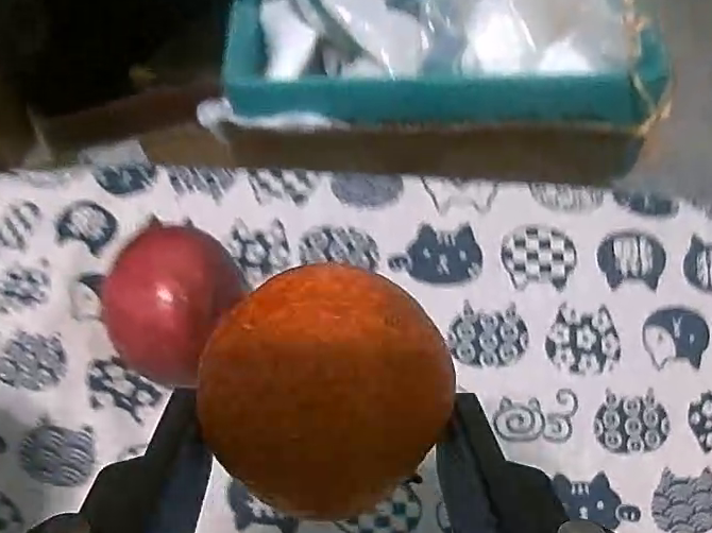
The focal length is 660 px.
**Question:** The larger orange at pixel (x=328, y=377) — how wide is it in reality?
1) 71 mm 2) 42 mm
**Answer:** 2

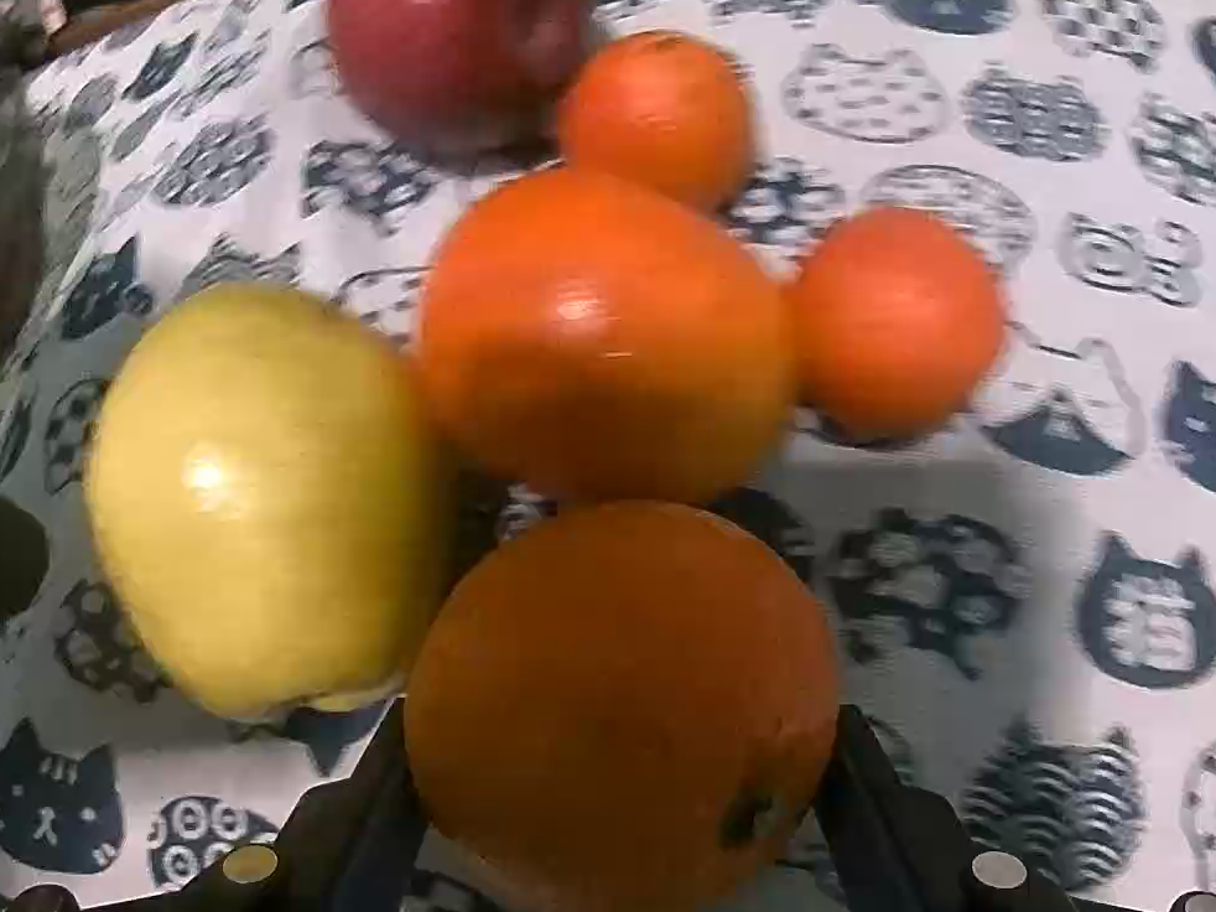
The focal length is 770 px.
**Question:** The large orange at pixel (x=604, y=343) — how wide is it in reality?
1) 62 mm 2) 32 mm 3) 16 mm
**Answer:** 1

